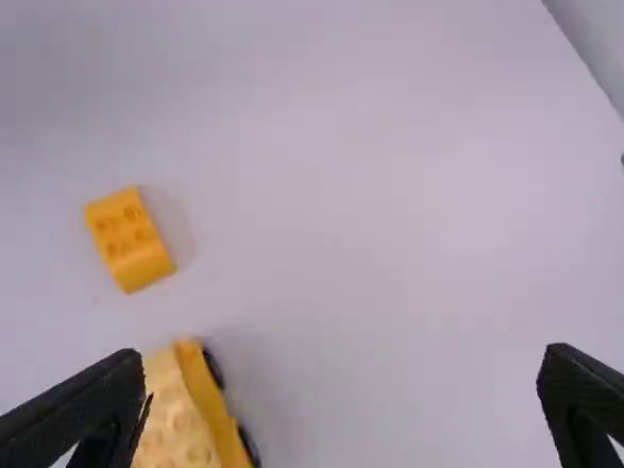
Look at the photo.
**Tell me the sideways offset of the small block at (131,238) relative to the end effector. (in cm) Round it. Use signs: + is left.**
12

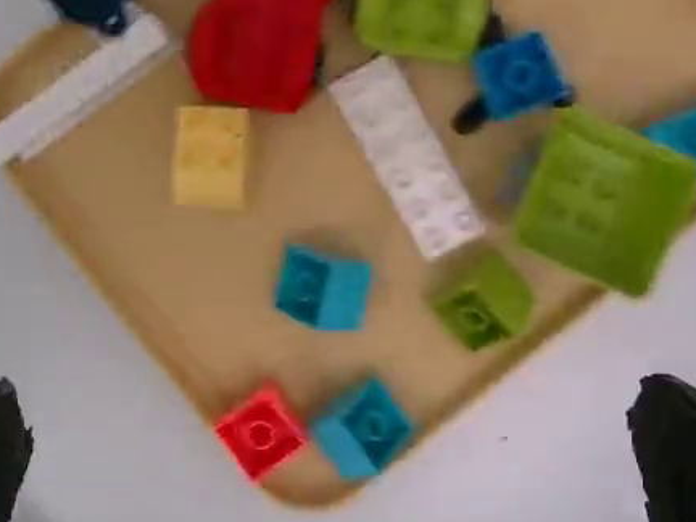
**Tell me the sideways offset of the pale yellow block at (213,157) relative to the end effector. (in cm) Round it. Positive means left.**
5

